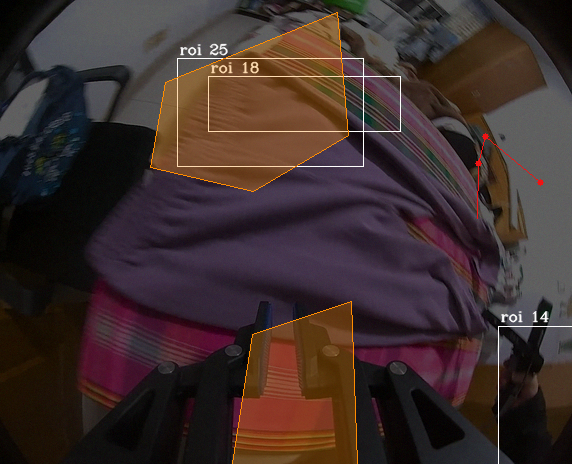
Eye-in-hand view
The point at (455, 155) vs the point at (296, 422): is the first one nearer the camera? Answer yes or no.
no
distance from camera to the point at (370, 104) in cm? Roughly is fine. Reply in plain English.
Measured from the camera, the point at (370, 104) is 33cm away.
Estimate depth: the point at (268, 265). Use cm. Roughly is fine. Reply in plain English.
Measured from the camera, the point at (268, 265) is 19cm away.
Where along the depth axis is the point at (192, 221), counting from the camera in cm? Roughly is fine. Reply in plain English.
The point at (192, 221) is at a depth of 17cm.
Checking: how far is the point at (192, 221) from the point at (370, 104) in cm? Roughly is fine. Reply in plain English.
The 3D distance between the point at (192, 221) and the point at (370, 104) comes to 39cm.
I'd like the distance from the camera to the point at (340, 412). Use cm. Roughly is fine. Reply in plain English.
The point at (340, 412) is at a depth of 5cm.
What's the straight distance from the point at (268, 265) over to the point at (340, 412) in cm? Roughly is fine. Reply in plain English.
The distance from the point at (268, 265) to the point at (340, 412) is 15cm.
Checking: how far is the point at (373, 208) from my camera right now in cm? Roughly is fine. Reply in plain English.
The depth at the point at (373, 208) is 24cm.
